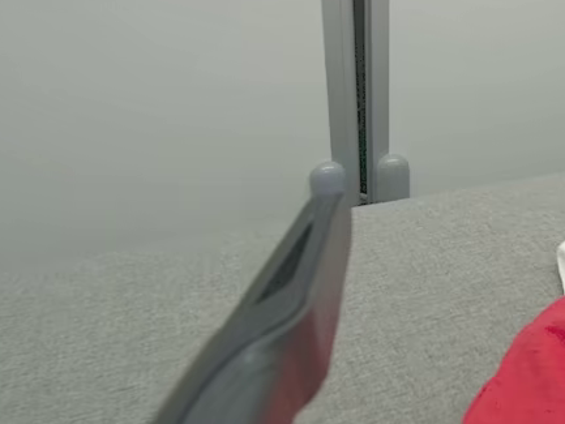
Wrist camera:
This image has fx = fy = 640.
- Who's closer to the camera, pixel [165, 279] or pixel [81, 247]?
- pixel [165, 279]
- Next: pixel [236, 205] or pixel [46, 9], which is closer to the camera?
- pixel [46, 9]
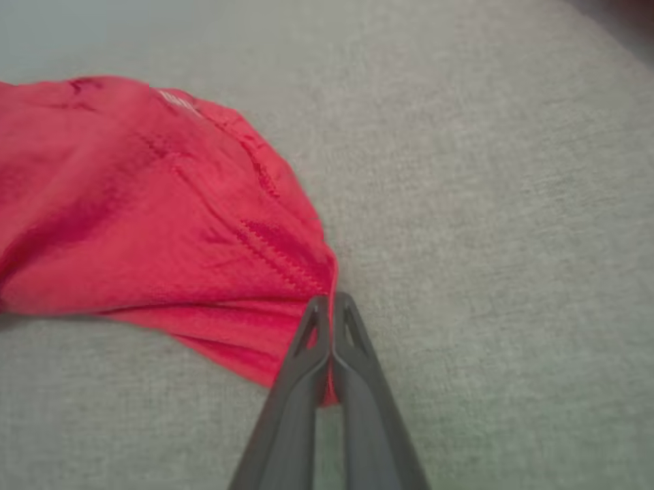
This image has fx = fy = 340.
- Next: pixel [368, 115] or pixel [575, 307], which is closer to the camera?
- pixel [575, 307]
